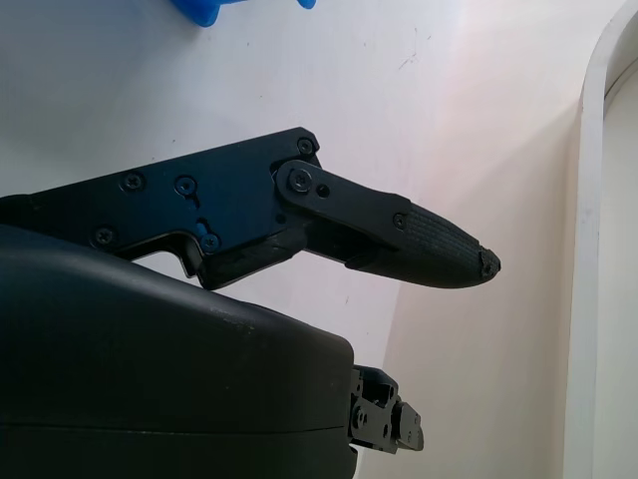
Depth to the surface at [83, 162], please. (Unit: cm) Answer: 17.4
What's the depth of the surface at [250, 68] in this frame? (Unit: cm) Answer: 26.6
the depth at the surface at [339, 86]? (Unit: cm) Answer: 38.4
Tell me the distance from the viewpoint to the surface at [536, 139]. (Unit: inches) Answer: 37.3
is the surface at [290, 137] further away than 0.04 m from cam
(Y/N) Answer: Y
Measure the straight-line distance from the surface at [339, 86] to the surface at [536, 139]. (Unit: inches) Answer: 29.8
